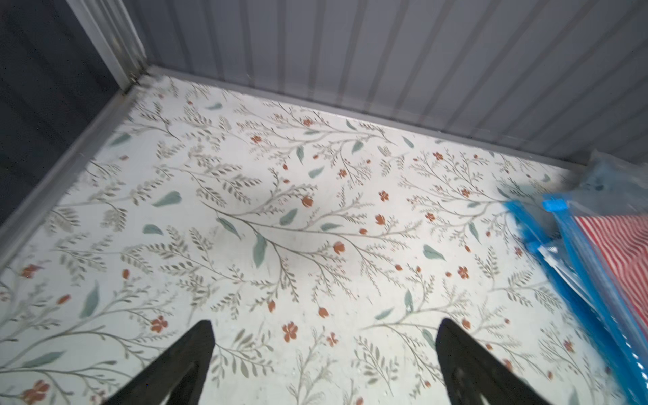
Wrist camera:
[INFO] additional distance the point at column 591, row 84 beyond the point at column 109, row 177: 8.0 centimeters
[INFO] additional distance the point at column 479, row 47 beyond the point at column 340, row 249: 5.1 centimeters
[INFO] additional distance the point at column 587, row 214 beyond the point at column 555, row 381: 5.1 centimeters
